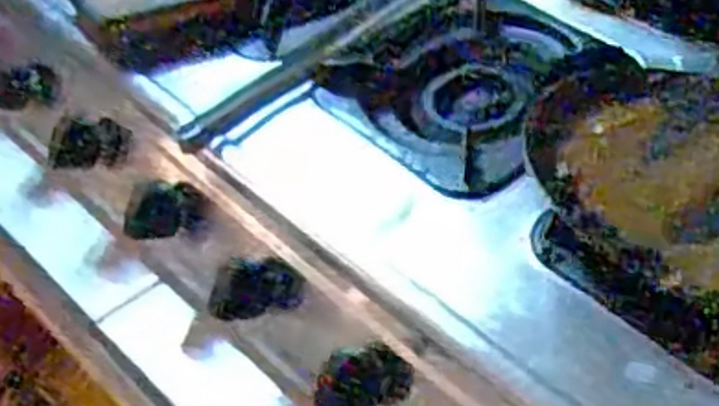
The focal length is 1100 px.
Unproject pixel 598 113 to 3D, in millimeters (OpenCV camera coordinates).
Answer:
(150, -56, 689)

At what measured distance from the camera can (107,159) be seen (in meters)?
0.846

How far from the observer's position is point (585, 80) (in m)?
0.724

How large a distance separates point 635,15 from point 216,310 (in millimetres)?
370

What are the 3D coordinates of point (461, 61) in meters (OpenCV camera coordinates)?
(0.074, -0.101, 0.795)

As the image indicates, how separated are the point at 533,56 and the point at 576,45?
0.030 meters

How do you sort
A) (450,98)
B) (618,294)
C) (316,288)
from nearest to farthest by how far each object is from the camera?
(618,294) < (316,288) < (450,98)

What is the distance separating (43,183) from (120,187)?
0.136 meters

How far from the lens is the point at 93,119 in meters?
0.849

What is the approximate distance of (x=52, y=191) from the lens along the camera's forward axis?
3.062 ft

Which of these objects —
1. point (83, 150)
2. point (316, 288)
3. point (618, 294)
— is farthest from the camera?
point (83, 150)

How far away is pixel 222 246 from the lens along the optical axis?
0.752m

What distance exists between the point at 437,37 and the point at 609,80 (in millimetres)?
150

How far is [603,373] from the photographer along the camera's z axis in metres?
0.581

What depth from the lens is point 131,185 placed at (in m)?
0.829

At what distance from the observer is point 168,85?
2.604 feet

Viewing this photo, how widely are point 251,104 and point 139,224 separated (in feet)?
0.409

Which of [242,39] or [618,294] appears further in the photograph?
[242,39]

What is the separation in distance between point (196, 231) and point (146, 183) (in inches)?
2.30

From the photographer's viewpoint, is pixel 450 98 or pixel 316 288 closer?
pixel 316 288

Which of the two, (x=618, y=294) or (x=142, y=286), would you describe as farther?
(x=142, y=286)

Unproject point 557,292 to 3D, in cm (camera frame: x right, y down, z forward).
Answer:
(11.2, 5.1, 61.7)

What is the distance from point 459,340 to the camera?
2.043 ft
